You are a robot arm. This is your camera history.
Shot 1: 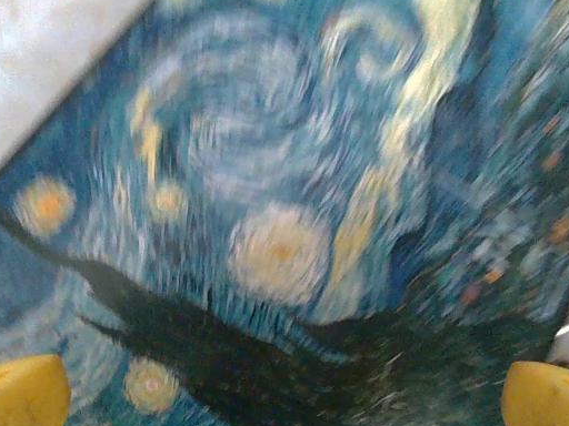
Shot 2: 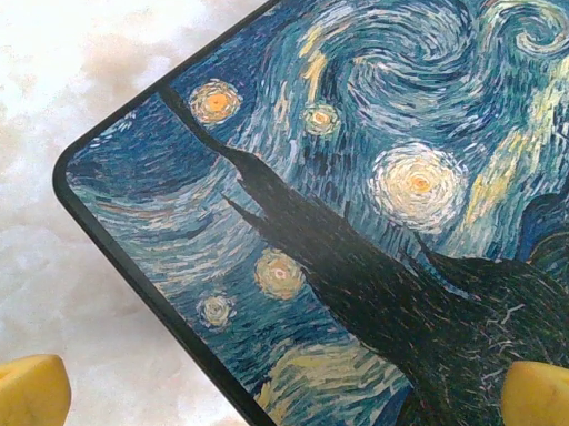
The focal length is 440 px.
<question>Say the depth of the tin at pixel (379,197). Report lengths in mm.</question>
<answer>136</answer>
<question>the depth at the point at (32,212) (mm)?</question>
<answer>224</answer>
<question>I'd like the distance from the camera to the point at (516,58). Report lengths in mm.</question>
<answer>157</answer>
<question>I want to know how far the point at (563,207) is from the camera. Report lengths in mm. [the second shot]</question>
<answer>136</answer>
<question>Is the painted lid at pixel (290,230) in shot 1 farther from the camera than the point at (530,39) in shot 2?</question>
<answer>Nope</answer>
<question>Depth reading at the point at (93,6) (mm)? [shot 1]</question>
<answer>249</answer>
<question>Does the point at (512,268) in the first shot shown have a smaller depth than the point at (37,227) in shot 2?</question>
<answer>Yep</answer>
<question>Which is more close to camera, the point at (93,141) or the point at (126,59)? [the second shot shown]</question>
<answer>point at (93,141)</answer>
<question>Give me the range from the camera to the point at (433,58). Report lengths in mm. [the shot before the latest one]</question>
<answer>159</answer>
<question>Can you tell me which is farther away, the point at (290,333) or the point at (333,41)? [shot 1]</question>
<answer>point at (333,41)</answer>
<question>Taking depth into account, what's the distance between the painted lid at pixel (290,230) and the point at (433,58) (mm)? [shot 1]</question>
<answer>83</answer>
